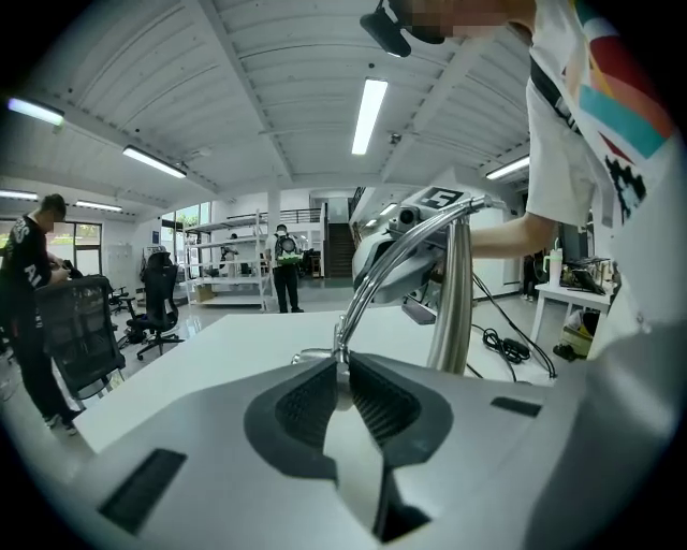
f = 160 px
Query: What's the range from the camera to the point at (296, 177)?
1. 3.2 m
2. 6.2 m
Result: 1. 3.2 m
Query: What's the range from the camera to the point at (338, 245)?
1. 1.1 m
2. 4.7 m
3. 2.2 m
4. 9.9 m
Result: 2. 4.7 m
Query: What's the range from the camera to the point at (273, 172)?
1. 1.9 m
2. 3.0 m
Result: 2. 3.0 m
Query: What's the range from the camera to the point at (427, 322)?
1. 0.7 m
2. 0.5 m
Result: 2. 0.5 m
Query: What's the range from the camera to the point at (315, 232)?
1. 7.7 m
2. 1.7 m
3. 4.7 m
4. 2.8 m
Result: 3. 4.7 m
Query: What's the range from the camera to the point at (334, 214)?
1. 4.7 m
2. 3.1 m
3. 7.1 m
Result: 1. 4.7 m
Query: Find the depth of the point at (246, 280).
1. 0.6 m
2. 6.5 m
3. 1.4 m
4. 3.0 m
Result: 4. 3.0 m
